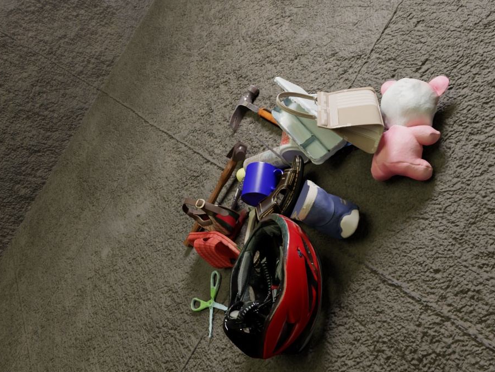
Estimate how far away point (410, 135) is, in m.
0.910
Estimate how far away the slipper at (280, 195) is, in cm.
112.1
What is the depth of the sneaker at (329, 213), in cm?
102.8
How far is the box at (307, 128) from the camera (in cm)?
109.4
